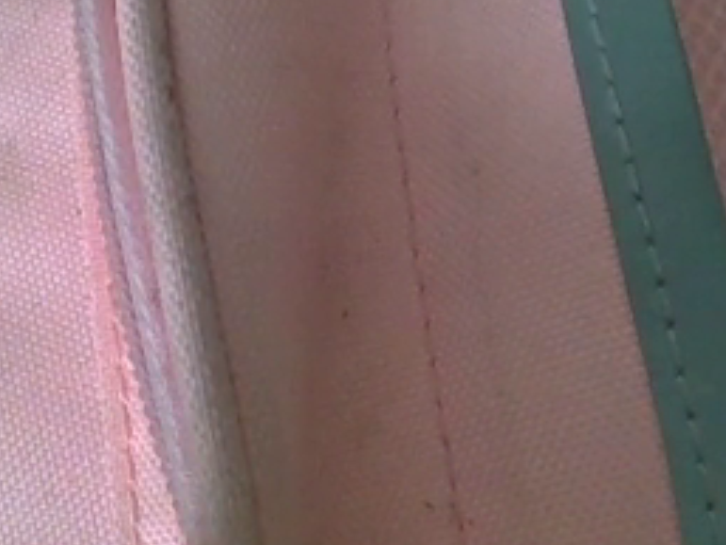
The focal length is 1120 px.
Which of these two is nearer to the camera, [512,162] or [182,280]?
[182,280]

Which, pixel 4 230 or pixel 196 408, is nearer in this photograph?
pixel 196 408

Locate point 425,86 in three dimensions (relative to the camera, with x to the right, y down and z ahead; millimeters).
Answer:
(7, -22, 131)

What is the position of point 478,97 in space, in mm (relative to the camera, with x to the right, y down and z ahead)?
(13, -20, 130)

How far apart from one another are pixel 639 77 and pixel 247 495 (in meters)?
0.064

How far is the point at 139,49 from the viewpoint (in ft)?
0.337

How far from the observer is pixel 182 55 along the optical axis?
10.8 cm

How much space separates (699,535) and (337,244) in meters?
0.047

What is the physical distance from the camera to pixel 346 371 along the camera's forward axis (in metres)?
0.120

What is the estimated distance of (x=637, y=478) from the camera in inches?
4.64

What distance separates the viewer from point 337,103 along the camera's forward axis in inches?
4.97

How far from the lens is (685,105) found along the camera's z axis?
0.122m

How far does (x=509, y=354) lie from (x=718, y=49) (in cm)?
4.0

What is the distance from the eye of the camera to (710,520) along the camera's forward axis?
0.115 m

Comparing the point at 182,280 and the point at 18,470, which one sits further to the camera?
the point at 18,470

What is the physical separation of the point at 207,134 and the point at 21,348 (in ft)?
0.115

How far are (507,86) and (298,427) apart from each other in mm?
47

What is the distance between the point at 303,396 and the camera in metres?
0.114

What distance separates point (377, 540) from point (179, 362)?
0.111 ft

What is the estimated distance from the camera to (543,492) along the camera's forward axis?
0.120 metres

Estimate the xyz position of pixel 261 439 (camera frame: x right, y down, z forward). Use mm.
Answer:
(-9, 15, 99)
